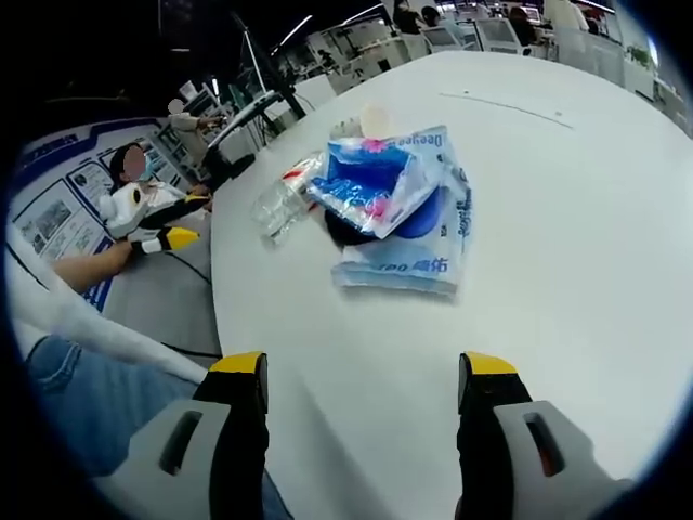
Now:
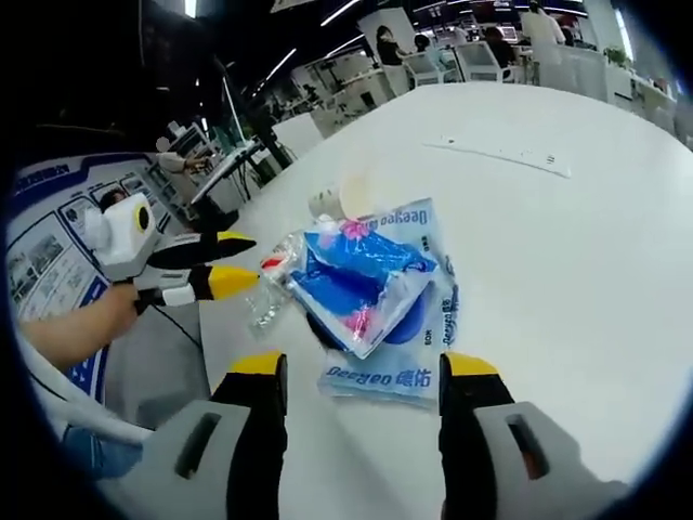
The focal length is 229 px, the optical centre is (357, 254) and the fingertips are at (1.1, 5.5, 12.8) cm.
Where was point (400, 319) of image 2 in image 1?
[418, 206]
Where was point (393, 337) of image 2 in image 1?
[409, 231]
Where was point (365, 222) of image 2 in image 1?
[384, 143]
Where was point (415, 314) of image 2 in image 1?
[431, 210]
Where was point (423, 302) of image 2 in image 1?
[438, 203]
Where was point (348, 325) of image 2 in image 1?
[366, 211]
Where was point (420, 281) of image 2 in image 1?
[437, 176]
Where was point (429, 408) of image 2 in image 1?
[444, 296]
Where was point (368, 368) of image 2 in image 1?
[384, 259]
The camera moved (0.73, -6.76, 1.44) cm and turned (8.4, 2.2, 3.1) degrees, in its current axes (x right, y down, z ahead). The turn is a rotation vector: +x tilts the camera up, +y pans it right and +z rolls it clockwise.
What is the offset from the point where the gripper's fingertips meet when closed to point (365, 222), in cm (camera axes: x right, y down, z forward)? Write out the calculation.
In image 1: (384, 143)
Lens distortion: too large to triangulate
Depth ≈ 29.8 cm
Right of the camera = (x - centre x) × depth / focal length = (365 - 357) × 29.8 / 229 = 1.0 cm
Down from the camera = (y - centre y) × depth / focal length = (222 - 254) × 29.8 / 229 = -4.2 cm
From the fingertips = (right, down, depth) - fingertips = (1.0, -4.2, 29.8) - (1.1, 5.5, 12.8) = (-0.1, -9.7, 17.0) cm
Between the fingers? no
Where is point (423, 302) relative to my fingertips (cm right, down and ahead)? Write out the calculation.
In image 1: (438, 203)
Lens distortion: too large to triangulate
Depth ≈ 20.2 cm
Right of the camera ≈ 6.1 cm
Down from the camera ≈ 4.5 cm
From the fingertips = (right, down, depth) - fingertips = (6.1, 4.5, 20.2) - (1.1, 5.5, 12.8) = (5.0, -1.0, 7.4) cm
Between the fingers? no
